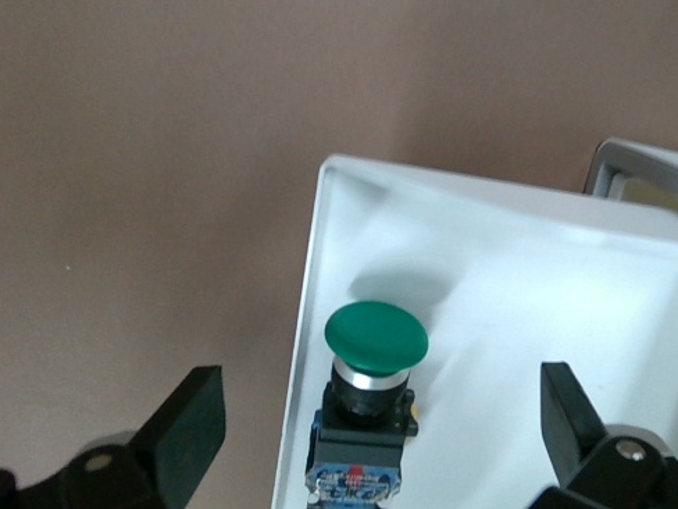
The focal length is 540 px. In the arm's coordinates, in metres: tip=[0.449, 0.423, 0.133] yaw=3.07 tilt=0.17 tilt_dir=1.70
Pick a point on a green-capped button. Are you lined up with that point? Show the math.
Green-capped button: pixel (375, 335)
Where the gripper would land: (383, 321)
Offset right in the image ~ -0.003 m
Offset up in the image ~ -0.003 m
Image right, in the arm's axes = (cos(yaw), sin(yaw)) = (cos(3.07), sin(3.07)) = (-0.997, 0.072)
Image up, in the arm's axes = (-sin(yaw), cos(yaw)) = (-0.072, -0.997)
Move = offset right * image right + offset up * image up = -0.003 * (-0.997, 0.072) + (-0.003) * (-0.072, -0.997) = (0.003, 0.003) m
Goal = tip + move = (0.449, 0.423) + (0.003, 0.003) = (0.452, 0.426) m
Distance to move = sqrt(0.003**2 + 0.003**2) = 0.004 m
Lined up (within 0.02 m)? 0.004 < 0.02, so yes
